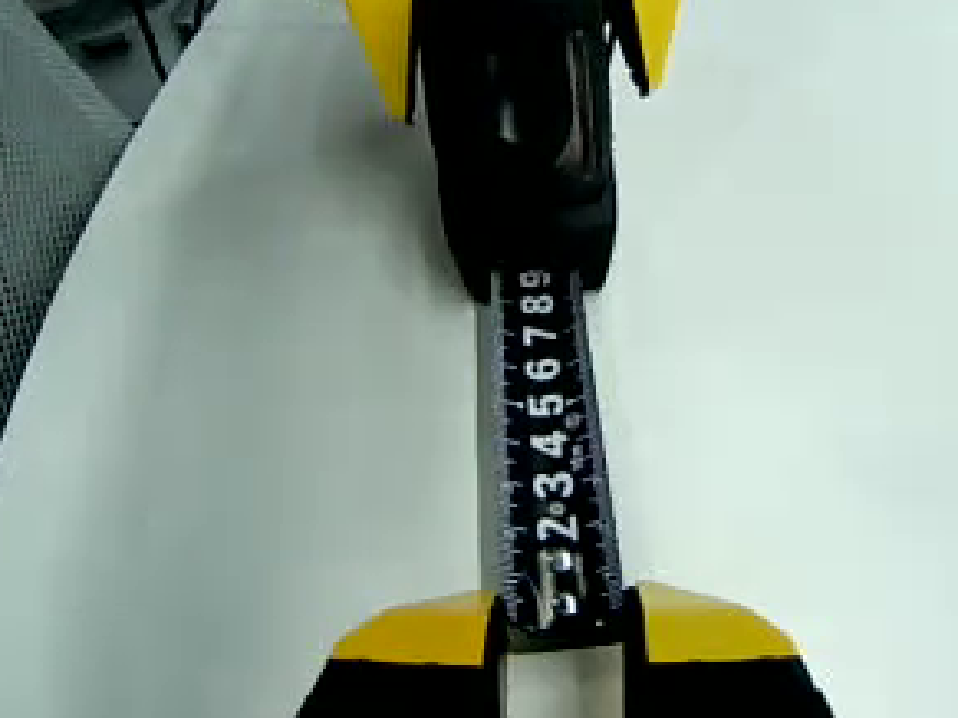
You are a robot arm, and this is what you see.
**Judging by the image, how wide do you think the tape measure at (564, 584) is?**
It measures about 23 millimeters.

